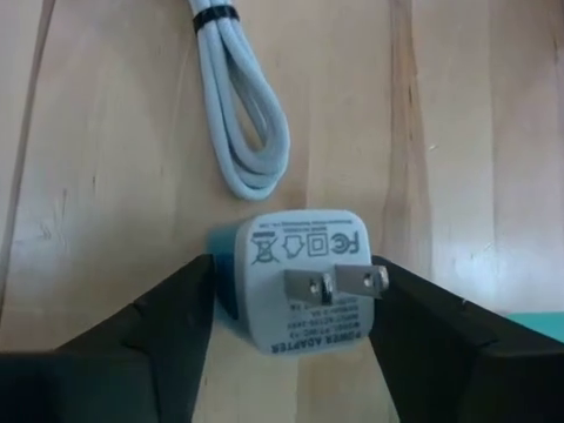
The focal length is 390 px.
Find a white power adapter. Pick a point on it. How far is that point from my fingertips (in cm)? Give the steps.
Where the fingertips would meet: at (295, 276), depth ~ 10.9 cm
White power adapter: at (302, 283), depth ~ 8.0 cm
Ahead = object depth - fingertip depth = 8.0 - 10.9 = -2.9 cm
Right of the fingertips ~ -0.1 cm
Down from the fingertips ~ -0.3 cm
Distance = sqrt(ahead**2 + right**2 + down**2) = sqrt((-2.9)**2 + (-0.1)**2 + (-0.3)**2) = 2.9 cm
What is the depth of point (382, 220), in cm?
13.9
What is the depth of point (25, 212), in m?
0.102
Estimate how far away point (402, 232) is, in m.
0.141
